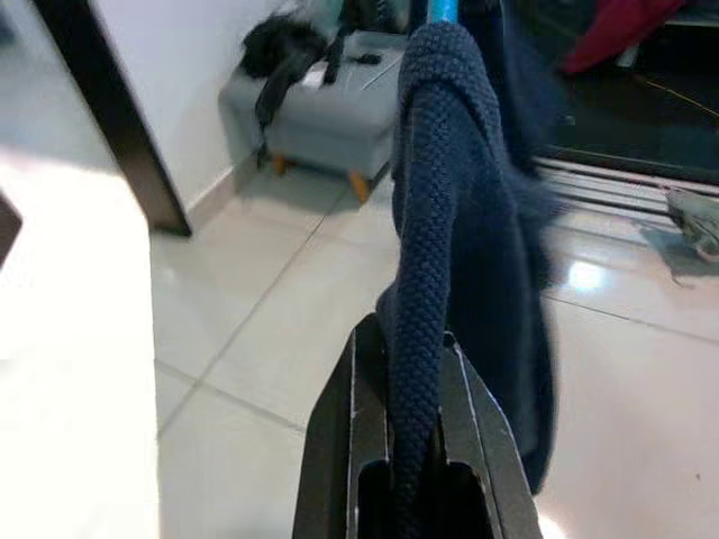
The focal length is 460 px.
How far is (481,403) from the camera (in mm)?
72

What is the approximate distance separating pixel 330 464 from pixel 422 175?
4.6 cm

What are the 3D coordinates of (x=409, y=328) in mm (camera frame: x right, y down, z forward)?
(7, 9, 70)

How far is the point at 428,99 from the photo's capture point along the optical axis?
0.251 feet

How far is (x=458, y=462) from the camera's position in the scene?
0.207 ft

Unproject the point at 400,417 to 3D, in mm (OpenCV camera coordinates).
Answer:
(6, 22, 69)

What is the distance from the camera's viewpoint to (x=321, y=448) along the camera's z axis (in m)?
0.067

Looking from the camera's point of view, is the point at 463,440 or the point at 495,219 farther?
the point at 495,219

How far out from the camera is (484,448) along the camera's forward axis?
6.5 cm

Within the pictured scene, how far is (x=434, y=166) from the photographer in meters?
0.074

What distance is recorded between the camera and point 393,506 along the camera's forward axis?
0.066 meters

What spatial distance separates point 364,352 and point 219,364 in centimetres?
98.6

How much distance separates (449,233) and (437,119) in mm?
19

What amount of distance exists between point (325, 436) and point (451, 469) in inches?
0.75

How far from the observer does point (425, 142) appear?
0.247 ft

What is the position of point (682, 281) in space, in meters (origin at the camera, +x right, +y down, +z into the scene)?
(0.804, 0.032, 1.138)

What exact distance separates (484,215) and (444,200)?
0.082 ft

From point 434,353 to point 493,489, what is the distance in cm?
2.0

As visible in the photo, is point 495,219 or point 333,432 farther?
point 495,219

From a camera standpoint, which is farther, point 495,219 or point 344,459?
point 495,219

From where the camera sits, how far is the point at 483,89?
0.267 feet
